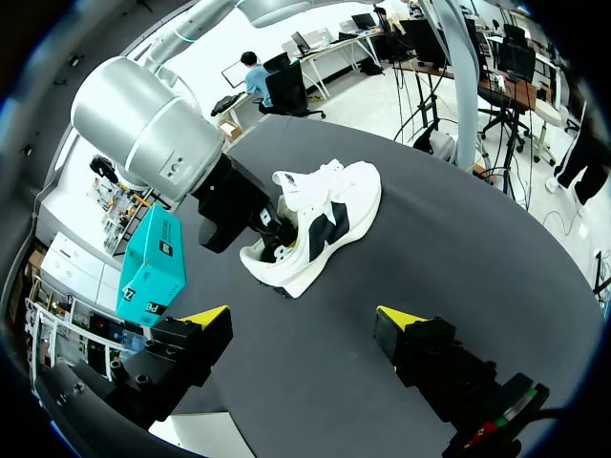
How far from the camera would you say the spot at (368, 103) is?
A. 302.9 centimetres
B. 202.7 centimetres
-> B. 202.7 centimetres
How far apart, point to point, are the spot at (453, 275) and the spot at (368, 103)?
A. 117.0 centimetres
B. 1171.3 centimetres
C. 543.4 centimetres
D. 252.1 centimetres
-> D. 252.1 centimetres
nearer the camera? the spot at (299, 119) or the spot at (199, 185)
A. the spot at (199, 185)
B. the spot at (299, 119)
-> A. the spot at (199, 185)
